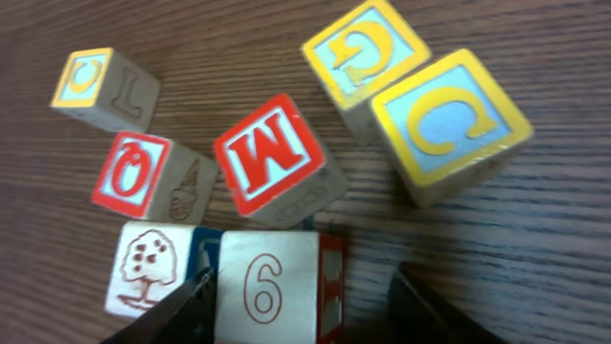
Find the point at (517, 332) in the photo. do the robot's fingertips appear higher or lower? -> higher
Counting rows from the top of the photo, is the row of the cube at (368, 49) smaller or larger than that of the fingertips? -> smaller
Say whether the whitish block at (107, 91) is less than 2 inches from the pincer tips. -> no
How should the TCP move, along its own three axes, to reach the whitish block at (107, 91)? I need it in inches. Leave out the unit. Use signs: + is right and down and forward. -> (-3.5, -1.8, 2.7)
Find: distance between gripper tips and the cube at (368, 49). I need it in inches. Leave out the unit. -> 2.9
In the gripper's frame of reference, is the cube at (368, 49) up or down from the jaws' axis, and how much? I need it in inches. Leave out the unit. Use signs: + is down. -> -2.6
